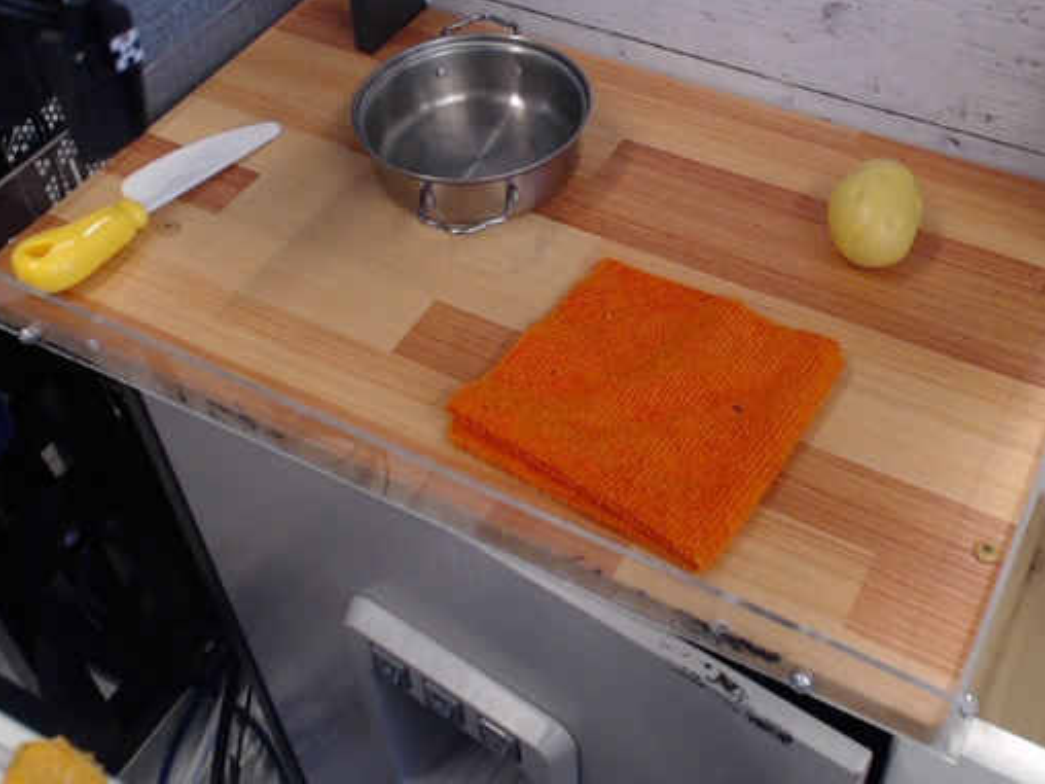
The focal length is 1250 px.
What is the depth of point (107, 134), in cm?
42.4
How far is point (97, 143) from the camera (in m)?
0.416
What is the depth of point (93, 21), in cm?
39.6
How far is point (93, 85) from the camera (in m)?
0.403
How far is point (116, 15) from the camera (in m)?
0.402
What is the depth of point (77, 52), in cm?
39.4
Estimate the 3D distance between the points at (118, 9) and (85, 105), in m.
0.033
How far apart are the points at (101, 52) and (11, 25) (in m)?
0.045
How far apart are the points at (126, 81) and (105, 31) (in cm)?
3.3
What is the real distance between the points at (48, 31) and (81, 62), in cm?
1.3
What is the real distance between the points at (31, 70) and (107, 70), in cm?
7.2
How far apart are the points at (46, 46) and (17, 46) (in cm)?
6.9
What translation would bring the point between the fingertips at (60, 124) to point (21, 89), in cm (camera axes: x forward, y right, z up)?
1.3, -2.0, 1.4
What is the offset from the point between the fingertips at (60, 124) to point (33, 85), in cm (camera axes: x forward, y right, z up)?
1.7, -1.7, 1.7
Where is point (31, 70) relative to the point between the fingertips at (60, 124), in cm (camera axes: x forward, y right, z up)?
1.4, -1.7, 2.2
